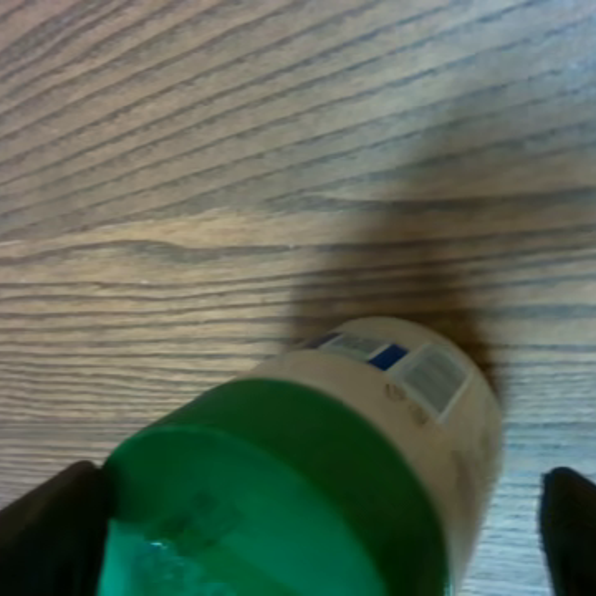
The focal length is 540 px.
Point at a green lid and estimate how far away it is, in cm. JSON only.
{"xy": [273, 505], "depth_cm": 7.8}
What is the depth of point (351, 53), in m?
0.147
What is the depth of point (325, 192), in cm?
15.9
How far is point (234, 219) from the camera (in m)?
0.170
